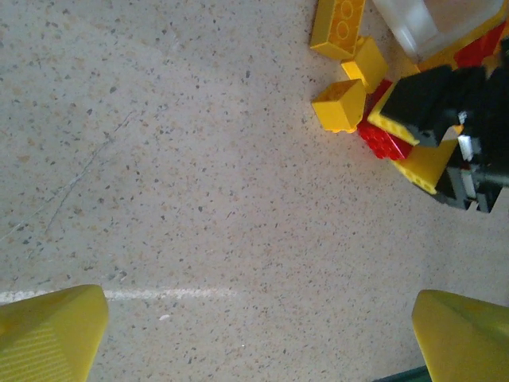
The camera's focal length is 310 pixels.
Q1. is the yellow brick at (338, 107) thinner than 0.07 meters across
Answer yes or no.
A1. yes

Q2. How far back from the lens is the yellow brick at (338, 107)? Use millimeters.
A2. about 245 millimeters

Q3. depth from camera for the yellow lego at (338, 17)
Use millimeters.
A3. about 238 millimeters

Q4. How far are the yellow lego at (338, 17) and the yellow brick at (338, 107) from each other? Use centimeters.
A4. about 6.8 centimeters

